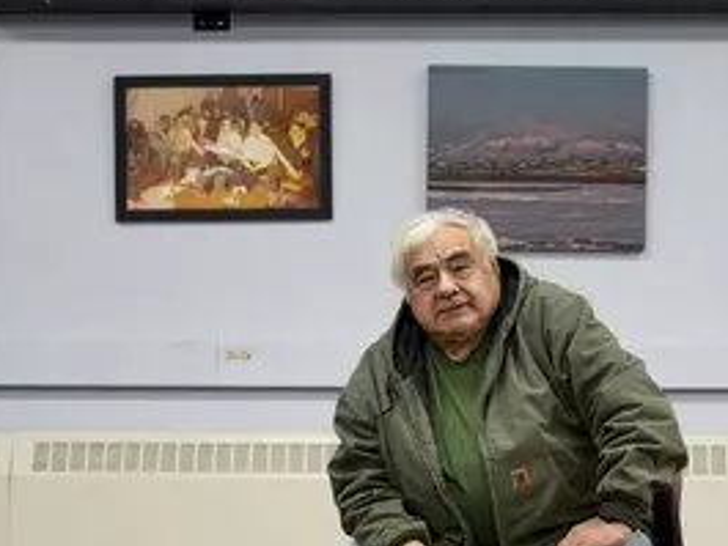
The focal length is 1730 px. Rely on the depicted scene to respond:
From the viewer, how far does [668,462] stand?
9.39 feet

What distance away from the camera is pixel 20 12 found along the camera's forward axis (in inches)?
172

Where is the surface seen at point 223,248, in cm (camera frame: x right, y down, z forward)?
(-35, -6, 439)

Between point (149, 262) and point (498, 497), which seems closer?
point (498, 497)

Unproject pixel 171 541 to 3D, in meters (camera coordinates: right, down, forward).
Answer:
(-0.47, 0.66, 4.27)

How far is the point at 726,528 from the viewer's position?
414 centimetres

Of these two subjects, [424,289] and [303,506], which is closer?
[424,289]

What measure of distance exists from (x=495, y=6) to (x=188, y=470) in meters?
1.37

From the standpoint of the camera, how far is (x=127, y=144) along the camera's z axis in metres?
4.41

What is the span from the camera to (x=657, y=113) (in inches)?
169

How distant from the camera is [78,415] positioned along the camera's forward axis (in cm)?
438

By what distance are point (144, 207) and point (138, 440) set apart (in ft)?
1.93

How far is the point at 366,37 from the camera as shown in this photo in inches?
172

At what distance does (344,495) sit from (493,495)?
0.28 m

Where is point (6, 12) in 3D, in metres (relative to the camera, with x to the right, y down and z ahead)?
(-0.88, -0.65, 4.36)

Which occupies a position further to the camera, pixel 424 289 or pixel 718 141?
pixel 718 141

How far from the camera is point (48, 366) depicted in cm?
437

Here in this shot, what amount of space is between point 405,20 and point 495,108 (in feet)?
1.06

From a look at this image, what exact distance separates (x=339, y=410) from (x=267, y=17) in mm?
1551

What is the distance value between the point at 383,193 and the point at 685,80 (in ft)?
2.66

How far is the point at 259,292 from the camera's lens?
438cm
